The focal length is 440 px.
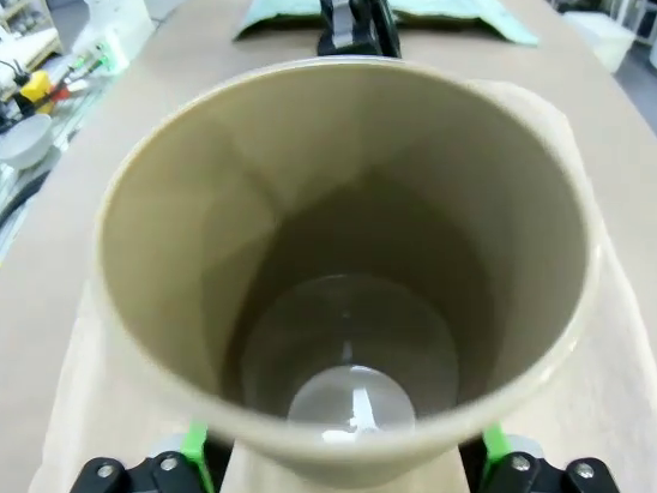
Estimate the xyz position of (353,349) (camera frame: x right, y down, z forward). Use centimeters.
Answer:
(1.0, 4.1, 17.0)

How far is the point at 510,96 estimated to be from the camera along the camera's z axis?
1.198 ft

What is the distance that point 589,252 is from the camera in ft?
0.22

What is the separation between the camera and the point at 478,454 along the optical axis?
0.325ft

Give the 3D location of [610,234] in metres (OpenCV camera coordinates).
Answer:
(0.199, -0.011, 0.263)

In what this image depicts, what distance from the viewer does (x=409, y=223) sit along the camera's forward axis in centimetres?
13.6

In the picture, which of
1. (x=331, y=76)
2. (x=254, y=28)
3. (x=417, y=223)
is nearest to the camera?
(x=331, y=76)

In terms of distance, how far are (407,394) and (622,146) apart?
320 millimetres

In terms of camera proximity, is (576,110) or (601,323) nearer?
(601,323)

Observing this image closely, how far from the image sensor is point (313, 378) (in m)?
0.17

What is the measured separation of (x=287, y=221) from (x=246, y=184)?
21 mm

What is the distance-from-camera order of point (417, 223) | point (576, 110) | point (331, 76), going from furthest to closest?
point (576, 110), point (417, 223), point (331, 76)

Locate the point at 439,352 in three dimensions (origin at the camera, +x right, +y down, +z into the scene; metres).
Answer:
(0.041, 0.038, 0.152)

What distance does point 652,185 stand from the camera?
292mm

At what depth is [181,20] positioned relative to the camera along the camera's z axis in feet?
1.81

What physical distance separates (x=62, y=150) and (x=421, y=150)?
701mm

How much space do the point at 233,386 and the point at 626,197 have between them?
31.5 cm

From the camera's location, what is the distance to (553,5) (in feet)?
7.70

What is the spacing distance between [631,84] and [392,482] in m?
2.80

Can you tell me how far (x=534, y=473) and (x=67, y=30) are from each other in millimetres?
4363

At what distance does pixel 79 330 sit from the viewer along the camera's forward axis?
0.24 m

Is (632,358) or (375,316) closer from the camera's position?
(375,316)

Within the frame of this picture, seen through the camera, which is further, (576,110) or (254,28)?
(254,28)
